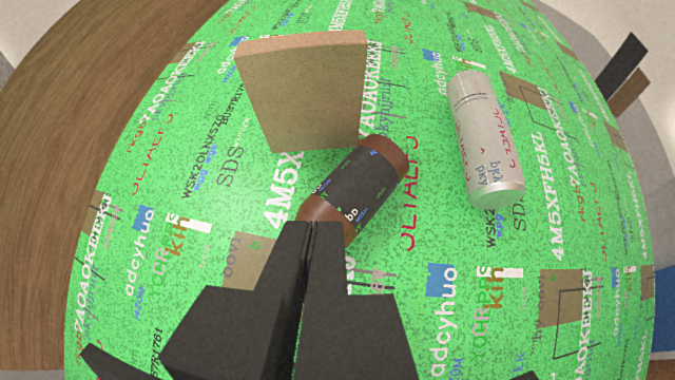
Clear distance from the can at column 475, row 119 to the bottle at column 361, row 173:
2 inches
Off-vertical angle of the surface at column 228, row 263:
90 deg
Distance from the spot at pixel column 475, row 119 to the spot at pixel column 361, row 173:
5 inches
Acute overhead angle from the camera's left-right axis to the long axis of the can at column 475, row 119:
86 deg
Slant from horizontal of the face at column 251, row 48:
1 deg
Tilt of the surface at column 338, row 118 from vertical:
0 deg
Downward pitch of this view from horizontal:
66 deg
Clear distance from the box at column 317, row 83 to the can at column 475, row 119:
4 inches
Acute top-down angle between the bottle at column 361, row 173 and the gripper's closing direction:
50 deg
